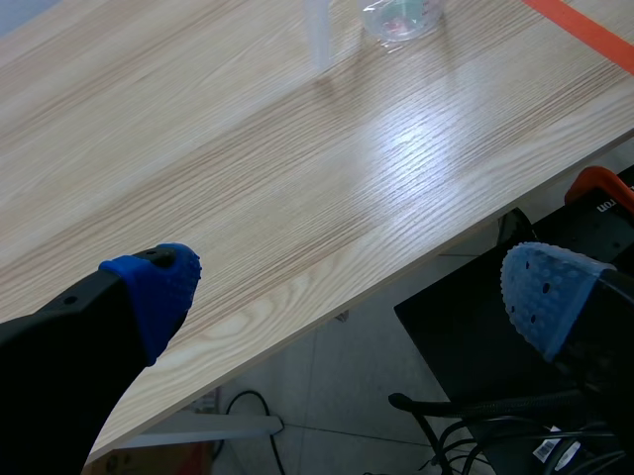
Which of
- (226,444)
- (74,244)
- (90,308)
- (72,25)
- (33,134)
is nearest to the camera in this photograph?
(90,308)

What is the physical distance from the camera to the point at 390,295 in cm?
98.6

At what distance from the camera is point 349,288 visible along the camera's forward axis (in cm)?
27.1

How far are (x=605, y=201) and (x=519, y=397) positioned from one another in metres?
0.258

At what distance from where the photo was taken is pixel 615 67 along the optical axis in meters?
0.284

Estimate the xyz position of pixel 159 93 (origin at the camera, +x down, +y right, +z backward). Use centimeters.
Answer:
(-16.0, -16.8, -40.7)

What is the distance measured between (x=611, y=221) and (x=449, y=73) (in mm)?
290

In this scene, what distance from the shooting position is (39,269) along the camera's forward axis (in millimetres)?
352

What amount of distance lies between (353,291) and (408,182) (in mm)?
92

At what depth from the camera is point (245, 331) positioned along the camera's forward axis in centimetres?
27.8

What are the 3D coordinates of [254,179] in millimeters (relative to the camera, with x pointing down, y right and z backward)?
(-55, -56, -329)

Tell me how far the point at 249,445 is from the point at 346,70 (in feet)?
2.950

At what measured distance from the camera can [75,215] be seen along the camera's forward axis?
368mm

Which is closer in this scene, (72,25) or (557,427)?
(557,427)

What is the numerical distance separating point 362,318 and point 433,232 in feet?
2.422

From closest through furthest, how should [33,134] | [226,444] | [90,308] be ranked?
1. [90,308]
2. [33,134]
3. [226,444]

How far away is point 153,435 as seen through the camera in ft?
1.586

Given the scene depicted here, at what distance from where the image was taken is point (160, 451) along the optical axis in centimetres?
80.7

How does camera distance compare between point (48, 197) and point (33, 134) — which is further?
point (33, 134)

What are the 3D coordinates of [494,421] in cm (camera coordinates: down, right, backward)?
(18.4, 18.2, -40.2)

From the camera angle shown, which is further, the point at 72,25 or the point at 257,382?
the point at 257,382

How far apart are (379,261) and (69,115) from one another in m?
0.392

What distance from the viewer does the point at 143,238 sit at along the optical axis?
33.5 centimetres
